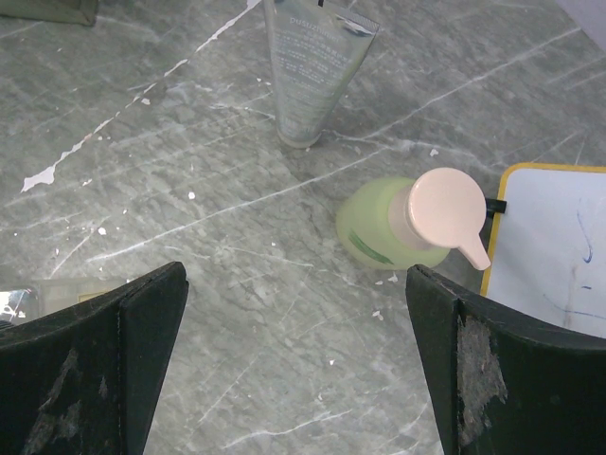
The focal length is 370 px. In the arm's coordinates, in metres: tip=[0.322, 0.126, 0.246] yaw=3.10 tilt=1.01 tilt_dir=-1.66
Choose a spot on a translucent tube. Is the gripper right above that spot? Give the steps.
Translucent tube: pixel (318, 43)
Where the gripper would land: (287, 269)
Offset right in the image: about 0.014 m
Offset up in the image: about 0.144 m
Image right, in the arm's axes = (cos(yaw), sin(yaw)) = (cos(3.10), sin(3.10)) = (-0.999, 0.042)
Image up, in the arm's axes = (-sin(yaw), cos(yaw)) = (-0.042, -0.999)
Move = offset right * image right + offset up * image up = 0.014 * (-0.999, 0.042) + 0.144 * (-0.042, -0.999) = (-0.020, -0.143) m
Target = tip + move = (0.322, 0.126) + (-0.020, -0.143) = (0.302, -0.017) m
Length of the move = sqrt((-0.020)^2 + (-0.143)^2) = 0.144 m
Lined up (within 0.02 m)? 0.144 >= 0.02, so no
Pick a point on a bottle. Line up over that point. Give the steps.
Bottle: pixel (399, 223)
Where the gripper would land: (287, 269)
Offset right in the image: about 0.068 m
Offset up in the image: about 0.029 m
Image right, in the arm's axes = (cos(yaw), sin(yaw)) = (cos(3.10), sin(3.10)) = (-0.999, 0.042)
Image up, in the arm's axes = (-sin(yaw), cos(yaw)) = (-0.042, -0.999)
Move = offset right * image right + offset up * image up = 0.068 * (-0.999, 0.042) + 0.029 * (-0.042, -0.999) = (-0.069, -0.026) m
Target = tip + move = (0.322, 0.126) + (-0.069, -0.026) = (0.253, 0.100) m
Length of the move = sqrt((-0.069)^2 + (-0.026)^2) = 0.074 m
Lined up before the move (within 0.02 m)? 0.074 >= 0.02, so no
